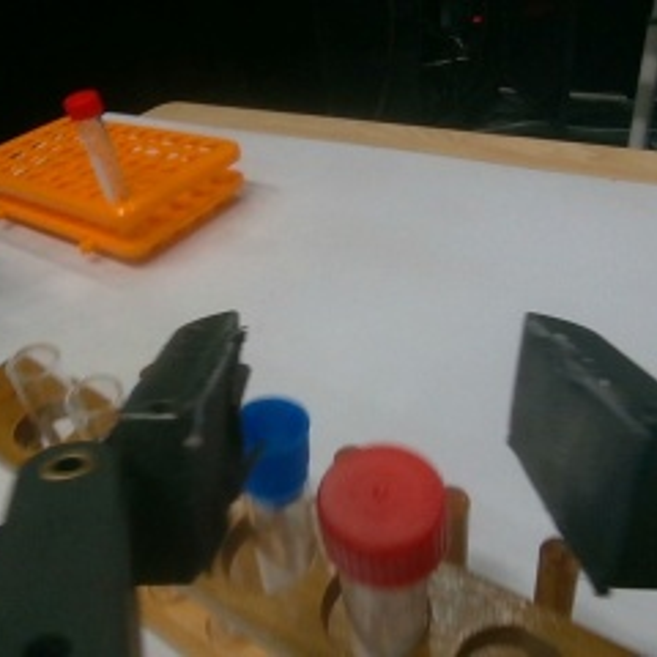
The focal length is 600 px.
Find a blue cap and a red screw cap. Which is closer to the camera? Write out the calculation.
Blue cap: pixel (275, 417), depth ≈ 10.2 cm
Red screw cap: pixel (83, 102), depth ≈ 36.0 cm
Comparison: 10.2 < 36.0
Closer: blue cap
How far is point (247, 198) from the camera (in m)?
0.487
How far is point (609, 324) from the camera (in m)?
0.306
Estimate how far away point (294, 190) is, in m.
0.485
